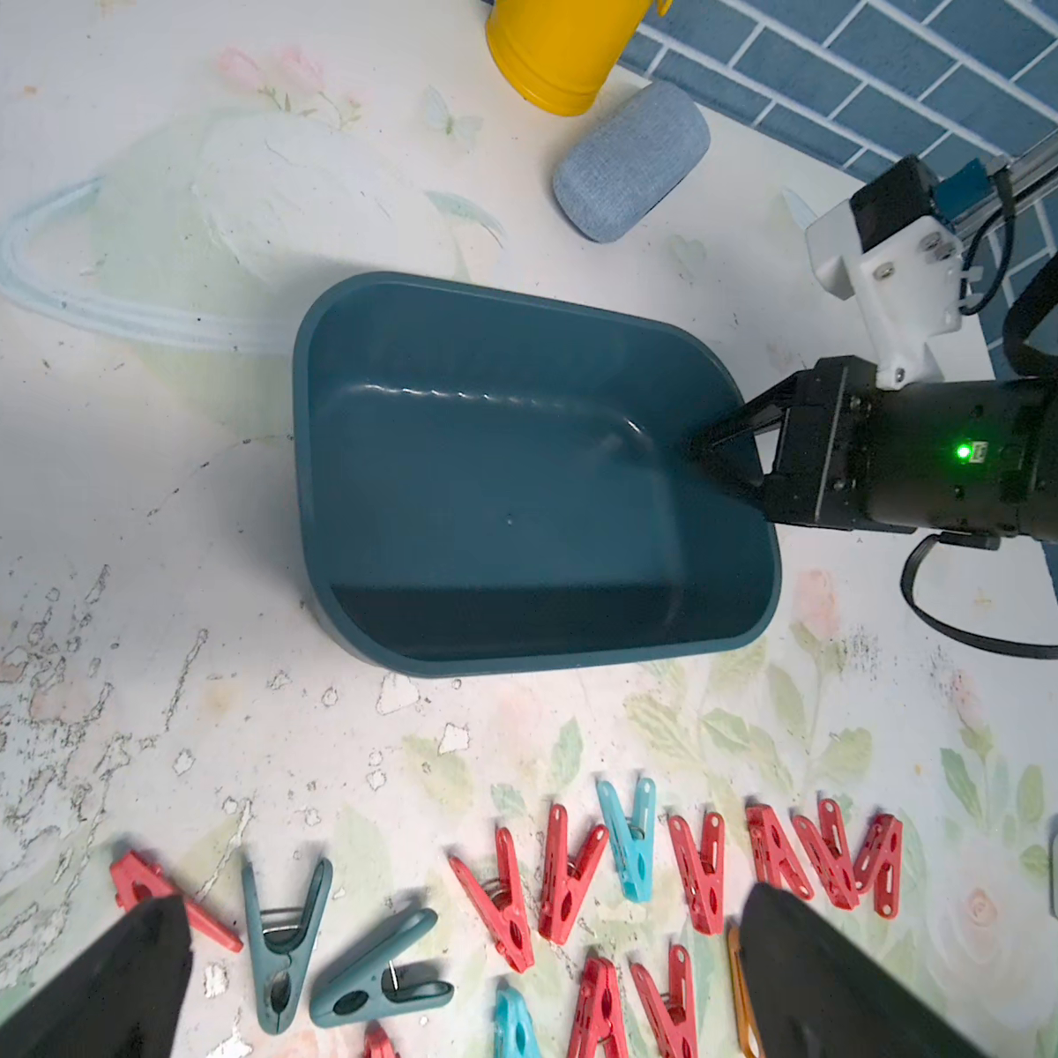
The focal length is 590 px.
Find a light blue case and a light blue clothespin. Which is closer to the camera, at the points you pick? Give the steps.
Light blue case: pixel (632, 160), depth ≈ 38.8 cm
Light blue clothespin: pixel (632, 831), depth ≈ 31.0 cm
Depths: 31.0 < 38.8
Closer: light blue clothespin
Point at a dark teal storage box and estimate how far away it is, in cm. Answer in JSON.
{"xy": [520, 534], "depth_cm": 32.7}
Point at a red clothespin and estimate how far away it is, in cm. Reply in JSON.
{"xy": [138, 879], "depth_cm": 21.8}
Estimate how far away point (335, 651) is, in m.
0.277
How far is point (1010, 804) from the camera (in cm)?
44.9
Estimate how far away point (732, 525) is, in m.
0.334
